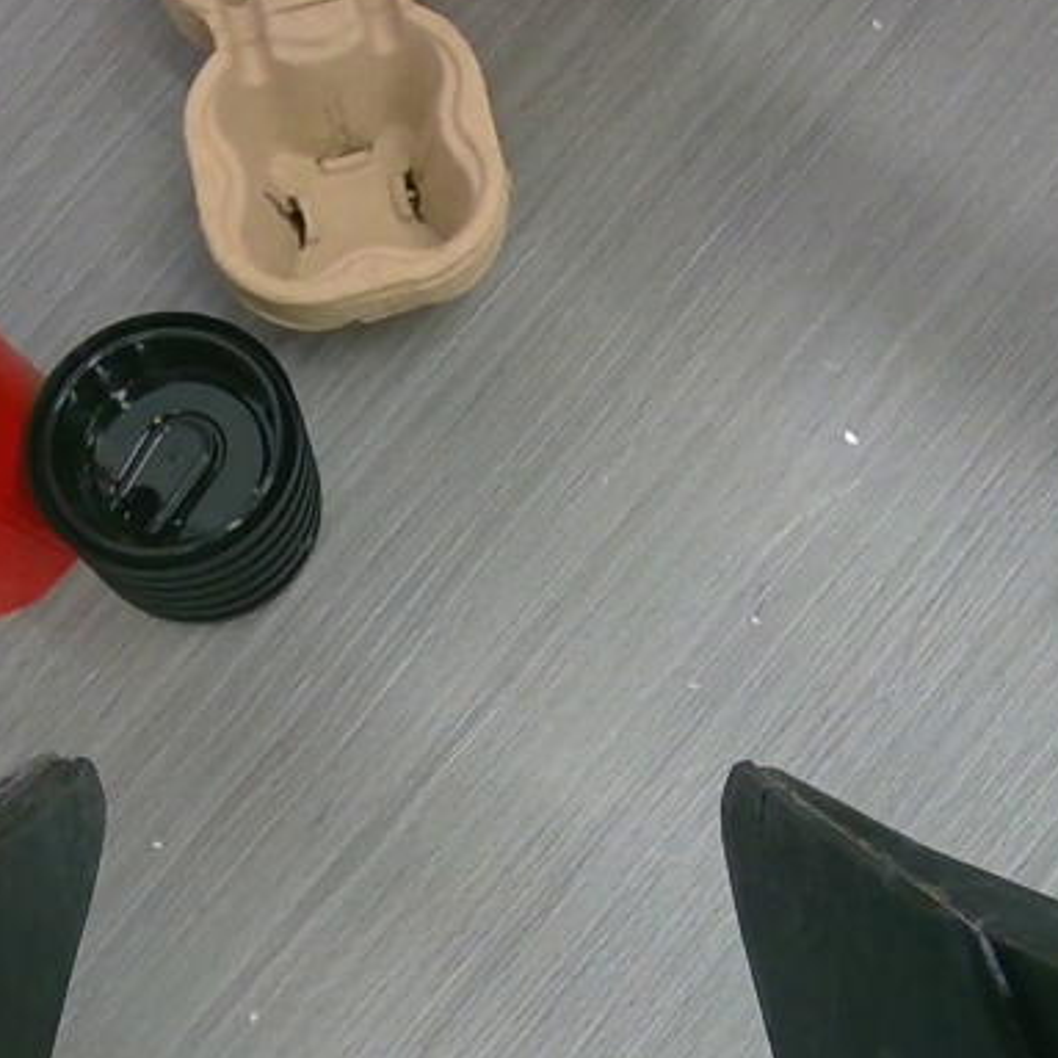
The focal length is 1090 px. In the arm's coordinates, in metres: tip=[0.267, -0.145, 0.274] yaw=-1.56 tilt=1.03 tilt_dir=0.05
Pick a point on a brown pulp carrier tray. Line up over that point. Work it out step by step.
Brown pulp carrier tray: pixel (338, 153)
Where the gripper would land: (459, 802)
Gap right in the picture: about -0.043 m
Gap up in the picture: about 0.244 m
Picture right, in the arm's axes = (cos(yaw), sin(yaw)) = (cos(-1.56), sin(-1.56)) = (0.011, -1.000)
Picture up, in the arm's axes = (-sin(yaw), cos(yaw)) = (1.000, 0.011)
Move = gap right * picture right + gap up * picture up = -0.043 * (0.011, -1.000) + 0.244 * (1.000, 0.011) = (0.244, 0.046) m
Goal = tip + move = (0.267, -0.145) + (0.244, 0.046) = (0.511, -0.099) m
Distance to move = sqrt(0.244^2 + 0.046^2) = 0.248 m
Lined up before the move (within 0.02 m)? 0.248 >= 0.02, so no
